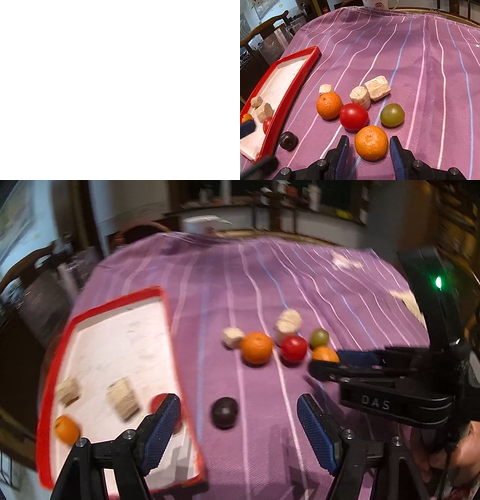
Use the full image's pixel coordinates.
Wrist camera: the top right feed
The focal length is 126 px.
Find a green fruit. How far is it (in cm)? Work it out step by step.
Location: (392, 115)
Endpoints: (380, 119), (404, 113)
Size in pixels = √((404 − 380)² + (119 − 113)²) = 25 px
Actual size ≈ 2.7 cm
Depth = focal length × actual size ÷ size in pixels = 126 × 2.7 ÷ 25 = 13.6 cm
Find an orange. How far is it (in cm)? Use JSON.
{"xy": [371, 142], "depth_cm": 11.0}
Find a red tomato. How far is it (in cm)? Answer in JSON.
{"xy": [353, 116], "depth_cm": 13.3}
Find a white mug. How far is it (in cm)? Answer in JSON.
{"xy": [377, 2], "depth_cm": 34.5}
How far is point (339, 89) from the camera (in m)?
0.20
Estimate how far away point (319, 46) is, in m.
0.32
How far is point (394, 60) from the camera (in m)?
0.21
